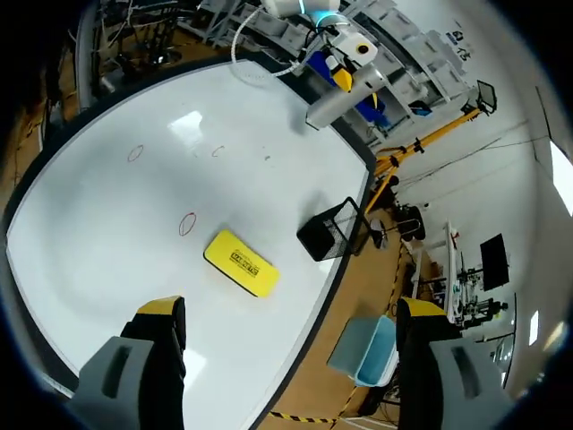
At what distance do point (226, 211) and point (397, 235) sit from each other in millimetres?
2499

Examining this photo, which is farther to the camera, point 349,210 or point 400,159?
point 400,159

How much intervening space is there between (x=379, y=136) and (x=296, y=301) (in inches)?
73.19

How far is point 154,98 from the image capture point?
0.255 metres

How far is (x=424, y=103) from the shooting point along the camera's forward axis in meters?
1.225

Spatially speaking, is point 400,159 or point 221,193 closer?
point 221,193

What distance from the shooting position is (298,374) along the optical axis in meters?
0.982

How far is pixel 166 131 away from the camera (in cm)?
26.2

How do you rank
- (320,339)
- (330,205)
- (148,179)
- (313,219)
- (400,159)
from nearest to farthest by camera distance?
(148,179) < (313,219) < (330,205) < (320,339) < (400,159)

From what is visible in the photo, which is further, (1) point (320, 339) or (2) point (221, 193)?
(1) point (320, 339)

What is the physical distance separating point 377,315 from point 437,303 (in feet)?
6.757

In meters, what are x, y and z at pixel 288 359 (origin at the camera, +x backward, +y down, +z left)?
(-0.261, 0.242, 0.004)

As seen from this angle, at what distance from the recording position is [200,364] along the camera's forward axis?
0.187m

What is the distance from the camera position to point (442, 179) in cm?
192.0

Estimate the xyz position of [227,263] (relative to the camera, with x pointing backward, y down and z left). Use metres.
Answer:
(-0.239, 0.060, 0.085)

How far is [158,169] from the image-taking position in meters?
0.240

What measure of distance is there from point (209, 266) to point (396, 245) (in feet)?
7.956

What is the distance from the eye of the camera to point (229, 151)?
0.326 meters

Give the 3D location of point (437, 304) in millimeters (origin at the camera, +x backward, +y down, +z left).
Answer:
(-2394, 1535, -2650)

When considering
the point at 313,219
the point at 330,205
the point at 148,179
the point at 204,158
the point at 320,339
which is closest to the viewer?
the point at 148,179

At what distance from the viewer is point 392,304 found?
1.772 metres

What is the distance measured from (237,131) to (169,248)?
26.4cm

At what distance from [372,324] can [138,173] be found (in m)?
1.470
